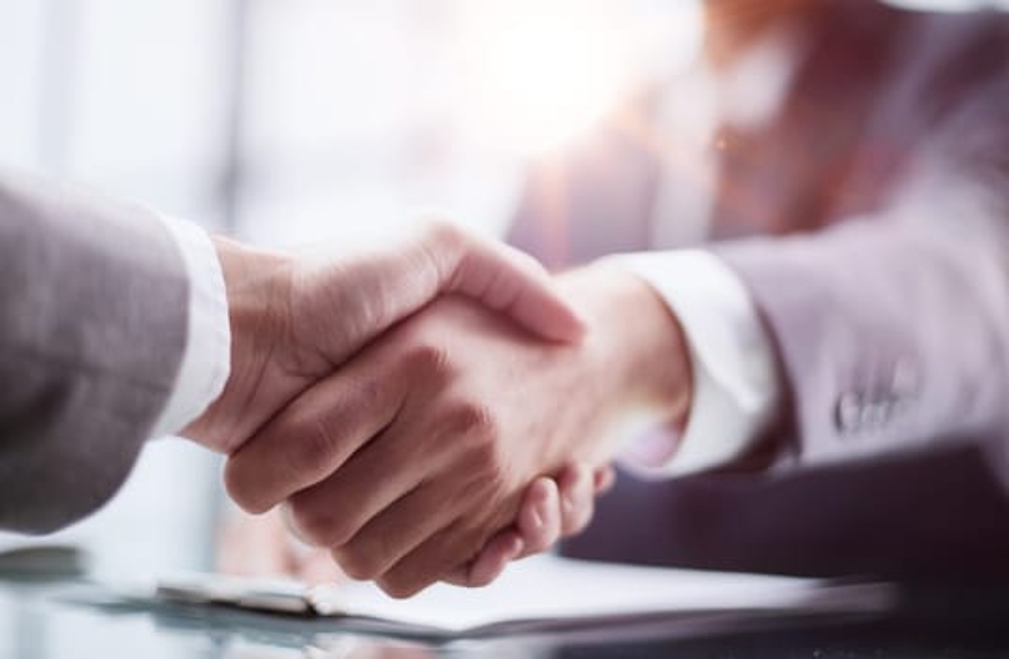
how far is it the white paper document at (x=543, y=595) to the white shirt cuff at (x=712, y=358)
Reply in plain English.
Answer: ~11.0cm
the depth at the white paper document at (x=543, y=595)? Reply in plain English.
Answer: The depth is 56.4cm.
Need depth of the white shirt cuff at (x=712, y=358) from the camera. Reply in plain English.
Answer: 60.5cm from the camera.
